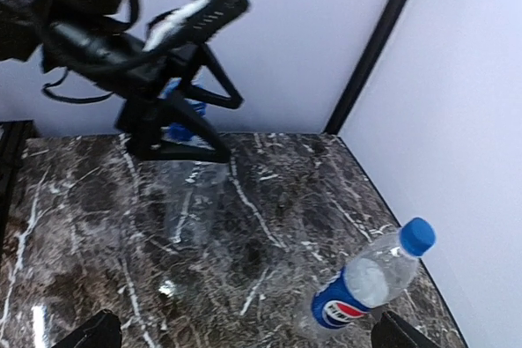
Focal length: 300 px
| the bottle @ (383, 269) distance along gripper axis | 12.4 centimetres |
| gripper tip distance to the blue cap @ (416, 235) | 18.4 centimetres |
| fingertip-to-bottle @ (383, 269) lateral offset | Right 12.1 centimetres |
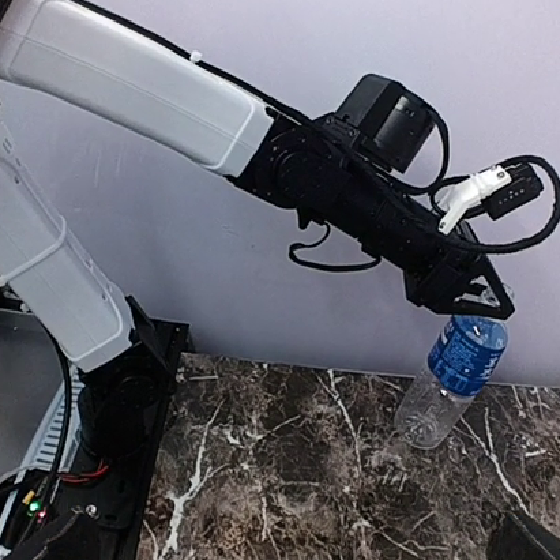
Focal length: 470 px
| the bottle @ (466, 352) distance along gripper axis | 28.2 centimetres |
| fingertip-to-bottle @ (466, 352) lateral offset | Right 15.3 centimetres |
